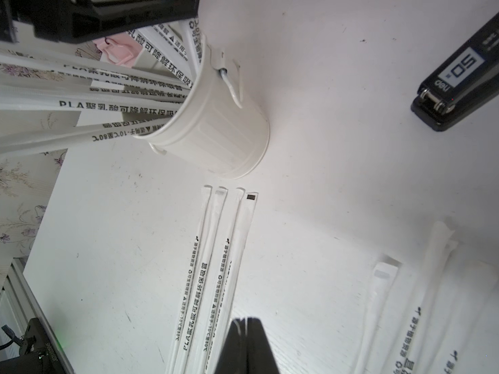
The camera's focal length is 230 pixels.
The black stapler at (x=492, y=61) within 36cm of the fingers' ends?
yes

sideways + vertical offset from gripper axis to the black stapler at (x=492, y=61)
right 15.1cm, then up 9.7cm

